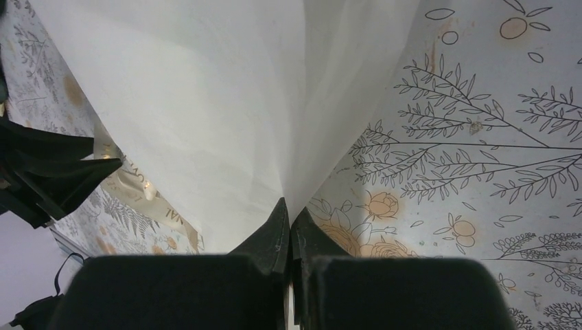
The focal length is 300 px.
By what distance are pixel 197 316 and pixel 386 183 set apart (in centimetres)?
15.7

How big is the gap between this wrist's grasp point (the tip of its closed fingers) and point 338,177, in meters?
0.053

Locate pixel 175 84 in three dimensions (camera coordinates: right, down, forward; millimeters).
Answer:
(-77, -54, 191)

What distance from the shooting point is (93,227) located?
524 mm

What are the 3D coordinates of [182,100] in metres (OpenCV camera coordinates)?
(-0.072, -0.044, 0.192)

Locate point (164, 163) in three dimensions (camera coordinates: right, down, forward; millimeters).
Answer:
(-99, -4, 227)

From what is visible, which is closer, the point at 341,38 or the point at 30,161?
the point at 341,38

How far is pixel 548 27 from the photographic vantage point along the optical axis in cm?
11.1

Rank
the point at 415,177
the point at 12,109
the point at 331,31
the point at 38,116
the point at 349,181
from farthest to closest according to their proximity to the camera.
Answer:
the point at 12,109 → the point at 38,116 → the point at 349,181 → the point at 415,177 → the point at 331,31

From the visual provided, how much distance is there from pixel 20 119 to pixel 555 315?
2.403ft

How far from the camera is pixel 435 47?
0.133m

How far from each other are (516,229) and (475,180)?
0.031m

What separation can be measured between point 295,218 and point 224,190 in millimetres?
106

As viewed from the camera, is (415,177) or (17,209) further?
(17,209)

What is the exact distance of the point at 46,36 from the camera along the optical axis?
340mm

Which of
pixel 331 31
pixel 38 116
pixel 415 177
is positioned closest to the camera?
pixel 331 31

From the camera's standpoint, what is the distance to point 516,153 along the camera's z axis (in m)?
0.132

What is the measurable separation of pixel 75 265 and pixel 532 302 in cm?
88.8

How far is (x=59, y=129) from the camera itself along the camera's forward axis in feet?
1.420

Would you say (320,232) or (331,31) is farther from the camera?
(331,31)

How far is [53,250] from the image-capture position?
74.3cm

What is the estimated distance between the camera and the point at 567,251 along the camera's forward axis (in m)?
0.135

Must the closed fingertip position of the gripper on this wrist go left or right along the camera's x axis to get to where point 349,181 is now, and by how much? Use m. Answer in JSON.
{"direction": "right", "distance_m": 0.036}

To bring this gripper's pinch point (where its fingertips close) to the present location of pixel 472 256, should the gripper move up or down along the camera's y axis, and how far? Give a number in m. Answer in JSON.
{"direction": "down", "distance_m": 0.030}

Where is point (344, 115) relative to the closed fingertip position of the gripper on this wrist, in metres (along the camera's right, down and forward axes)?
(0.025, -0.044, -0.007)

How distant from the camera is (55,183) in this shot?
0.287m
